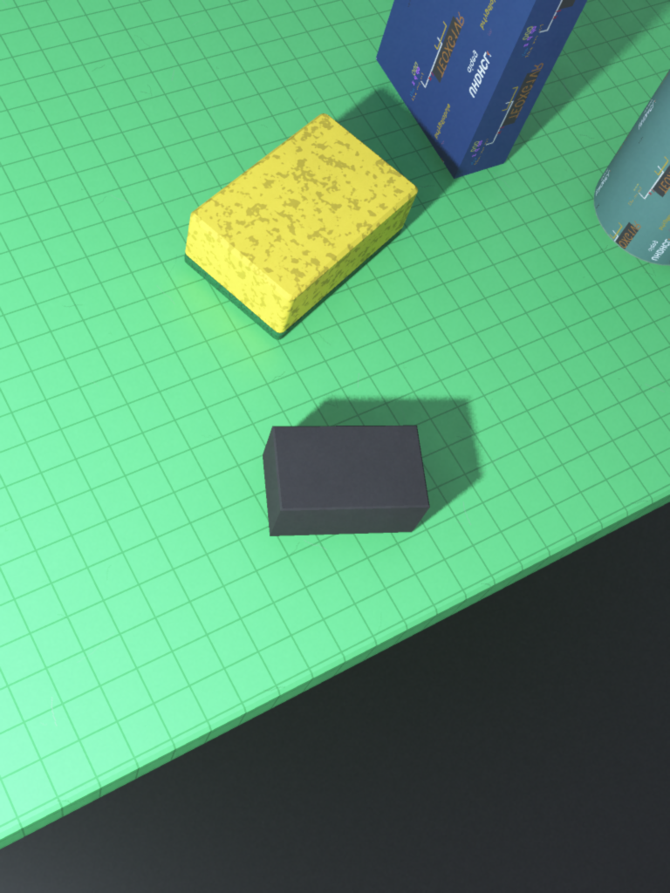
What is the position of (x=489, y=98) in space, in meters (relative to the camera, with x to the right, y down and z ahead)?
(0.081, -0.182, 0.584)

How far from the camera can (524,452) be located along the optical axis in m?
0.571

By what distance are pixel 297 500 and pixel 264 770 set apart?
70.4 cm

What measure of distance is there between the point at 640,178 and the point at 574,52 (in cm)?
15.1

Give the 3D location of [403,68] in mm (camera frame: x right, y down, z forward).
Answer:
(40, -219, 646)

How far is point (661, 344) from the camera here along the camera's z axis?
62.0 centimetres

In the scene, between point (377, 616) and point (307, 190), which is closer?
point (377, 616)

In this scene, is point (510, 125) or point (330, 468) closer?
point (330, 468)

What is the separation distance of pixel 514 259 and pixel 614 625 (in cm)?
75.8

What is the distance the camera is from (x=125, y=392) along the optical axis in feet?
1.769

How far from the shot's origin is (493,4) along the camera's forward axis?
21.84 inches

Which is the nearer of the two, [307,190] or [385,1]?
[307,190]

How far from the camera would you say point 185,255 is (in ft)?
1.885

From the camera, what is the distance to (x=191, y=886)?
1068 millimetres

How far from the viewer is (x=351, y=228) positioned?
56.0 centimetres

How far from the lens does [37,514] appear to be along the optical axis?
0.504 m

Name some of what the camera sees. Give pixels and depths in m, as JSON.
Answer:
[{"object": "box", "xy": [344, 480], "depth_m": 0.506}]

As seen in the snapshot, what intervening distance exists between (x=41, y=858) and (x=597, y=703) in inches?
23.77
